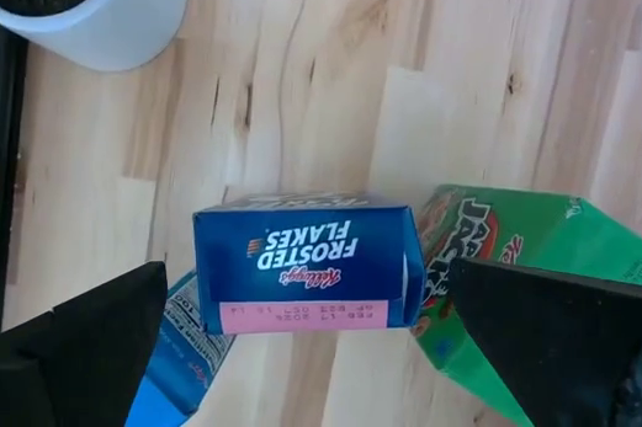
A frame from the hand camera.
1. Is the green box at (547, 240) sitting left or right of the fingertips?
right
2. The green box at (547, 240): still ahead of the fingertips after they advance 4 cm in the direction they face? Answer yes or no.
No
